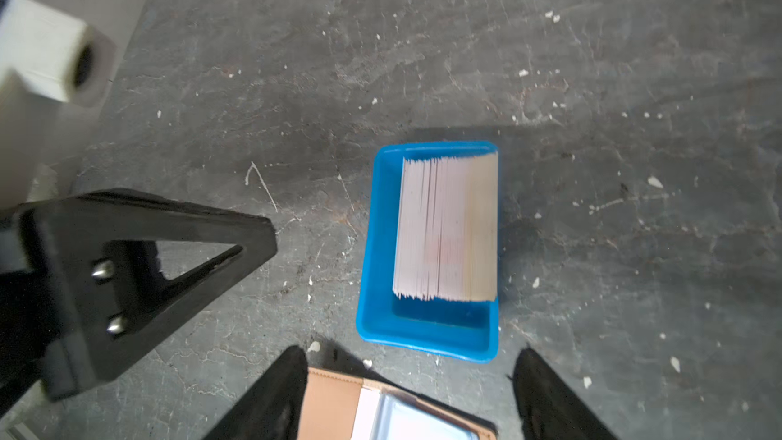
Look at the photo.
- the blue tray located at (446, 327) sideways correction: right by 0.021 m
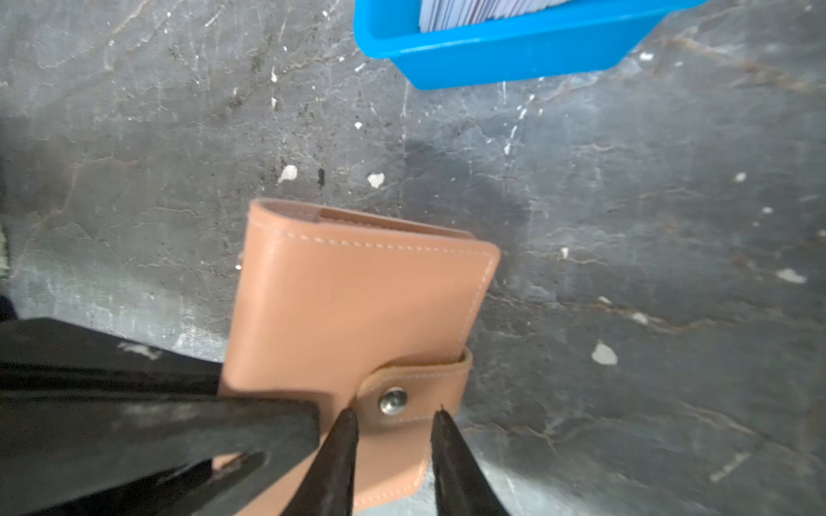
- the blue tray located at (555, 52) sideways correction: right by 0.051 m
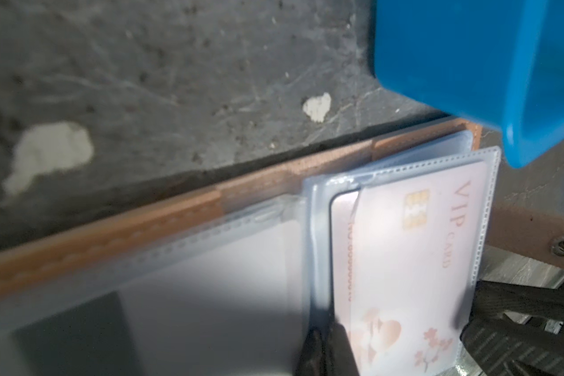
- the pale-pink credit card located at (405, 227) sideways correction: right by 0.024 m
